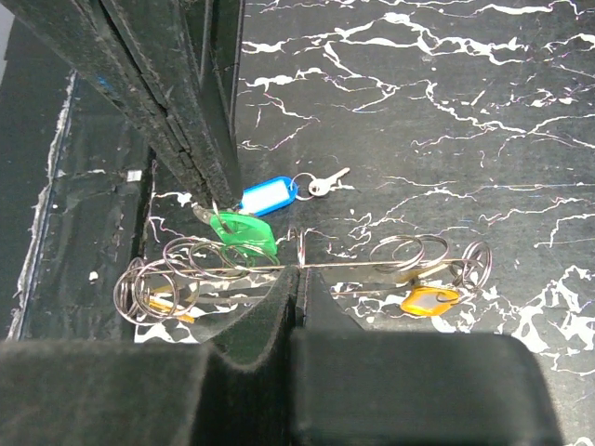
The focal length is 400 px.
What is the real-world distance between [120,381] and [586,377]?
0.912 ft

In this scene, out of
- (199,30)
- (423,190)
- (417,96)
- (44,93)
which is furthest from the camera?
(44,93)

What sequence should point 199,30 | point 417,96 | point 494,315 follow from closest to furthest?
point 199,30 → point 494,315 → point 417,96

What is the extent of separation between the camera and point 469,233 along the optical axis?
0.260m

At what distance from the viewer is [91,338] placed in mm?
257

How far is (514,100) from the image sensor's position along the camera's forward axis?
0.293 m

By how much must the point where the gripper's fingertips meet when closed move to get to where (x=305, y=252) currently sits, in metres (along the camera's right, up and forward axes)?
(0.004, 0.000, 0.114)

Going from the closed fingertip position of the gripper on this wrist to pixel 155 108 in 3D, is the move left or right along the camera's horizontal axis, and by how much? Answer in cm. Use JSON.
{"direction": "left", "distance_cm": 3.7}

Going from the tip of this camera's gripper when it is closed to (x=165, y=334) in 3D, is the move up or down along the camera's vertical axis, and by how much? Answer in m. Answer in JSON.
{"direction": "down", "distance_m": 0.049}

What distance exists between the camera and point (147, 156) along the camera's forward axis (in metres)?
0.300

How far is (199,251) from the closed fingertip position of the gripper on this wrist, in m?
0.136

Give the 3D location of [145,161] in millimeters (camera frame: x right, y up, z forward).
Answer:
(-110, 45, 299)

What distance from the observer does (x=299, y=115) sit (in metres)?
0.301

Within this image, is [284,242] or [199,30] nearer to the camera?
[199,30]

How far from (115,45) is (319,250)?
18.7 centimetres

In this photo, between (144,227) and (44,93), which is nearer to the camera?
(144,227)

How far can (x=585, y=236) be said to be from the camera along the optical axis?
0.832 feet

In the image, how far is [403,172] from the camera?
0.914 ft

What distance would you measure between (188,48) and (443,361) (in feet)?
0.297

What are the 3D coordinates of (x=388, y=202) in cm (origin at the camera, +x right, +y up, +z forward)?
(6.2, 1.4, 27.2)

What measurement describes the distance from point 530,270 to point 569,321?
0.037 metres

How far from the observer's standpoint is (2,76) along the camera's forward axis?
33.1 cm

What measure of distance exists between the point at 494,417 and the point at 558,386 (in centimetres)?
25.3

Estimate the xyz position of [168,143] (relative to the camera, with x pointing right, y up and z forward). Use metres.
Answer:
(-0.035, 0.022, 0.111)

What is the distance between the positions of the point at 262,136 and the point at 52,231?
0.158 m

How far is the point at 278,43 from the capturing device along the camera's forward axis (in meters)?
0.326
